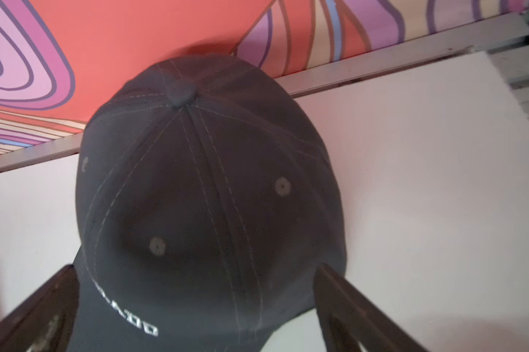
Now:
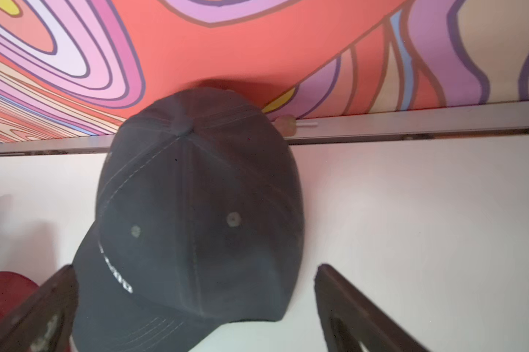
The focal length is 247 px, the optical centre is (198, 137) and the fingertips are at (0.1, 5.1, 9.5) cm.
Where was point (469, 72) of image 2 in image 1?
[386, 12]
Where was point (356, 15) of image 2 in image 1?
out of view
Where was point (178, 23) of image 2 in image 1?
out of view
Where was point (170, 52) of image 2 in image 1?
[92, 29]
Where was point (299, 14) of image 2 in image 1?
out of view
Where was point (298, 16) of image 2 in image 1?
out of view
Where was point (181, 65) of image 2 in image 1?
[111, 44]
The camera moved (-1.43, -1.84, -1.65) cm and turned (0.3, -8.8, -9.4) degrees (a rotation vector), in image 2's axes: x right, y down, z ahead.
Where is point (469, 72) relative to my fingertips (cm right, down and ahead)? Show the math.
In image 1: (386, 12)
Lens distortion: small, but non-square pixels can throw off triangulation
Depth by eye ~ 18.6 cm
Right of the camera ~ 20.5 cm
Down from the camera ~ -4.5 cm
From the fingertips = (right, down, depth) - fingertips = (20.5, -4.5, 18.6) - (0.1, 5.1, 9.5) = (20.4, -9.6, 9.1) cm
Between the fingers? no
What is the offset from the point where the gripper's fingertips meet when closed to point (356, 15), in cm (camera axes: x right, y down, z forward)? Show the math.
In image 1: out of view, so can't triangulate
Depth by eye ~ 16.7 cm
Right of the camera ~ 10.7 cm
Down from the camera ~ -7.7 cm
From the fingertips = (right, down, depth) - fingertips = (10.7, -7.7, 16.7) - (0.1, 5.1, 9.5) = (10.6, -12.8, 7.2) cm
Between the fingers? no
